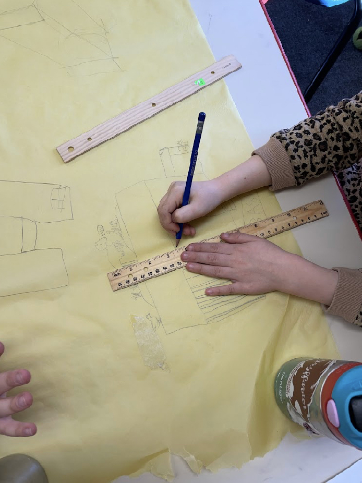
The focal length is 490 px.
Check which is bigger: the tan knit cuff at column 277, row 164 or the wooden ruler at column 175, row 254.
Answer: In real life, the wooden ruler.
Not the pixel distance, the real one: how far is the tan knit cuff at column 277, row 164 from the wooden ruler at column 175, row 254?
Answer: ~19 cm
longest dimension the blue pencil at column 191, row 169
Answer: I'd put the blue pencil at column 191, row 169 at 17 cm.
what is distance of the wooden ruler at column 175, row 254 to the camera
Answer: Roughly 66 cm from the viewpoint.
